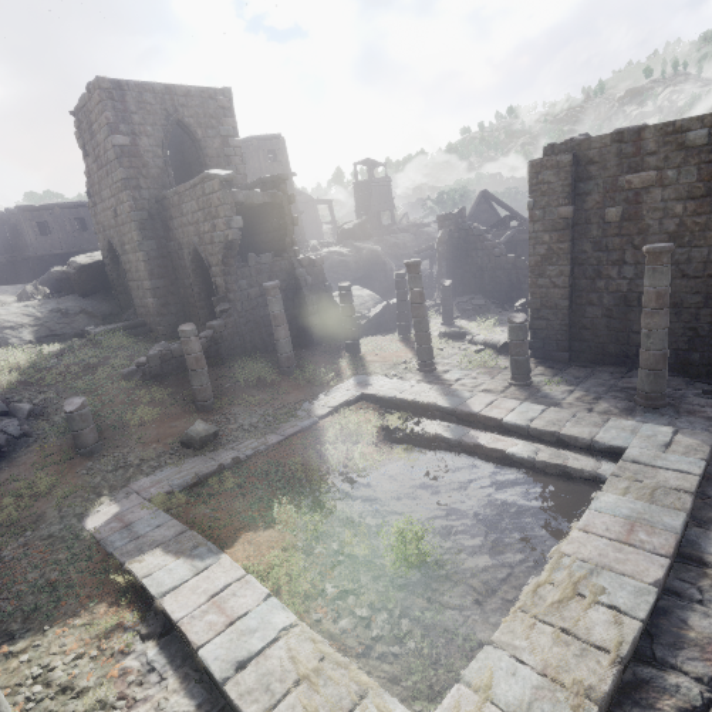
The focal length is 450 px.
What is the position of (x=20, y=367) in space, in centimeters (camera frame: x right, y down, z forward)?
(-1191, 41, 1561)

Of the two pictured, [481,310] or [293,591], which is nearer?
[293,591]

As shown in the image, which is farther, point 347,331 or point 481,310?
point 481,310

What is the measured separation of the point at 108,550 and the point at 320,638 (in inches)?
189

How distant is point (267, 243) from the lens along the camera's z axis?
20.1 metres

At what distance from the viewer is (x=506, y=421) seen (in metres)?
11.3

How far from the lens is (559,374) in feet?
48.4

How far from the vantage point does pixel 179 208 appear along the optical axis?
59.9 ft

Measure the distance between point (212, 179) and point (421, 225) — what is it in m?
38.8

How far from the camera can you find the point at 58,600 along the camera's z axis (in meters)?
7.12

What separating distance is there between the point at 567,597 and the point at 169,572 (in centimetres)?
595

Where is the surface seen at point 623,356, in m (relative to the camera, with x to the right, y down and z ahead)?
(8.41, 0.03, 14.78)

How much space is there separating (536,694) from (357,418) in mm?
7820

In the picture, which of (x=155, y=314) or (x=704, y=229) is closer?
(x=704, y=229)

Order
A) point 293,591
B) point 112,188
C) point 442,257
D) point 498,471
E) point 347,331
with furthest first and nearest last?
1. point 442,257
2. point 112,188
3. point 347,331
4. point 498,471
5. point 293,591

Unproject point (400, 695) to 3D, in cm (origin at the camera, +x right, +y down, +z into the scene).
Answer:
(53, 416, 544)

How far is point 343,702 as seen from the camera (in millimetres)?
4886

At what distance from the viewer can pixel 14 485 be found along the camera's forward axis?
413 inches

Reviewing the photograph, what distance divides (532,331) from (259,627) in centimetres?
1347

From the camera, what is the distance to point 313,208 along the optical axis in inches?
2070

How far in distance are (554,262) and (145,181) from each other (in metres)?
16.5

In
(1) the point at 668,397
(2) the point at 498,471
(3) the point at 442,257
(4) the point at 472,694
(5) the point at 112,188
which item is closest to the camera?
(4) the point at 472,694

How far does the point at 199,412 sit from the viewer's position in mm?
13690
